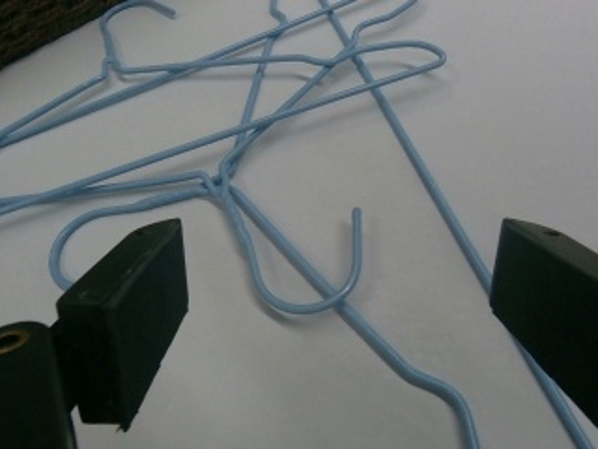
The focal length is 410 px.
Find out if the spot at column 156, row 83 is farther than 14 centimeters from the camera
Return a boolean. True
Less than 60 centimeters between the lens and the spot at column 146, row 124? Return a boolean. True
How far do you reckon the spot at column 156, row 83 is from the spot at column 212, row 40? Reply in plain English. Going straight from the spot at column 156, row 83 to the spot at column 212, row 40 covers 5.6 centimeters.
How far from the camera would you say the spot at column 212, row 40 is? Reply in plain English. The estimated depth of the spot at column 212, row 40 from the camera is 29.9 centimeters.
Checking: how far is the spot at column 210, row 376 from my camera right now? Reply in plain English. From the lens, the spot at column 210, row 376 is about 17.2 centimeters away.
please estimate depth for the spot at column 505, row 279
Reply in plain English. Along the camera's viewing axis, the spot at column 505, row 279 is 9.2 centimeters out.
